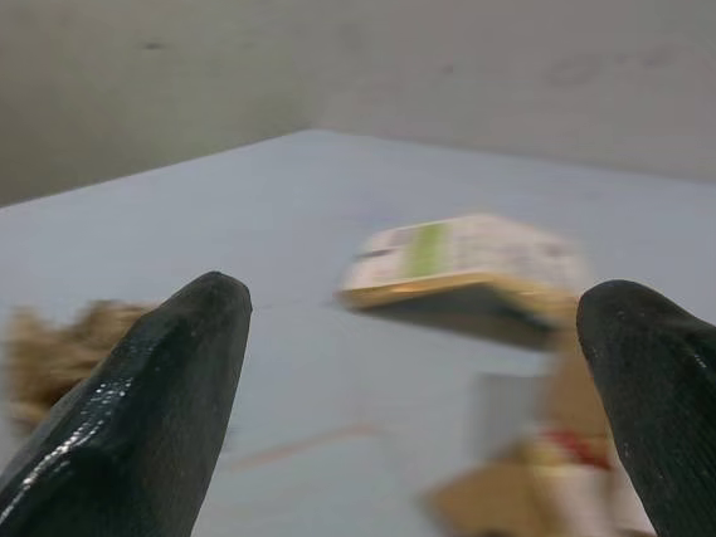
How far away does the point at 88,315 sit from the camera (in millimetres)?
245

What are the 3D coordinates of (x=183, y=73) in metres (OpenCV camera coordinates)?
(-0.319, -0.356, 0.940)

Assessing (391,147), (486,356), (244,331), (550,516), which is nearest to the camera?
(244,331)

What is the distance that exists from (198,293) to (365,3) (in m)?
0.843

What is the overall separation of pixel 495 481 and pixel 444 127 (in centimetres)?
72.6

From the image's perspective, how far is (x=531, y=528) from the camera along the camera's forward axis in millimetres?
171

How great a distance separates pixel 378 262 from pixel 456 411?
0.121m

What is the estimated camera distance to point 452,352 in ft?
0.916

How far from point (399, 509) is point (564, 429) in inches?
2.71

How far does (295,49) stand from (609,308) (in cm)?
86.6

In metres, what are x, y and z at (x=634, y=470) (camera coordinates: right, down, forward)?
(0.044, 0.032, 0.080)

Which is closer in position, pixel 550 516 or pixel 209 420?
pixel 209 420

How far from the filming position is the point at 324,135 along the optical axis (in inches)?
33.25

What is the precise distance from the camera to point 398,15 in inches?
31.91

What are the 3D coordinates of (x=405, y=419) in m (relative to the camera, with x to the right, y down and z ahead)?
(0.021, 0.068, 0.230)

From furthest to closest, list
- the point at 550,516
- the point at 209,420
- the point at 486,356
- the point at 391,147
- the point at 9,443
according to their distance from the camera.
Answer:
the point at 391,147
the point at 486,356
the point at 9,443
the point at 550,516
the point at 209,420

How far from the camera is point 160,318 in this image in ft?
0.244

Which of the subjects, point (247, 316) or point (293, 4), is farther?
point (293, 4)

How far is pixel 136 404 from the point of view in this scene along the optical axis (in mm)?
61

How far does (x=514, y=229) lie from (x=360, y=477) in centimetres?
22.3

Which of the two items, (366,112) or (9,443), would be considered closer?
(9,443)

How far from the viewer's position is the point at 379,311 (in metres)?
0.314

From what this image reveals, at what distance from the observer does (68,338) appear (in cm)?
23.0
